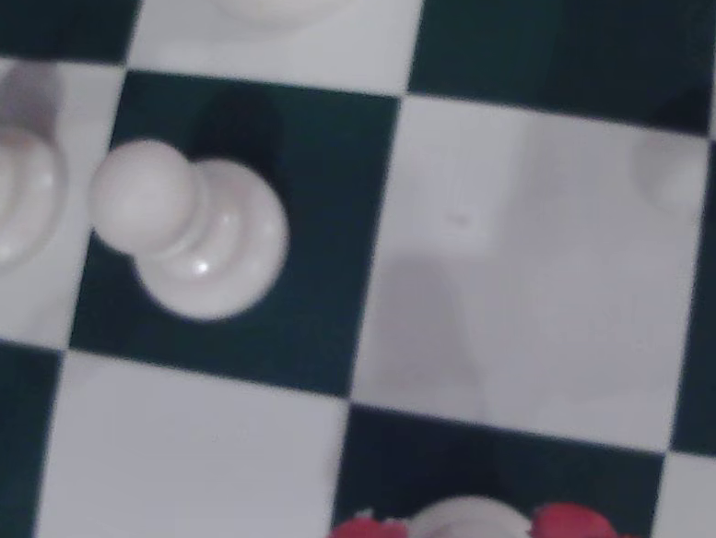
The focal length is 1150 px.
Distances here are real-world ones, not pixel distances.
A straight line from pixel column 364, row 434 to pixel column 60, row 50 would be 0.067m long.
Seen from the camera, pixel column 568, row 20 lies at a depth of 0.137m.
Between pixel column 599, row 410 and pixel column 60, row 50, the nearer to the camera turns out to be pixel column 599, row 410.
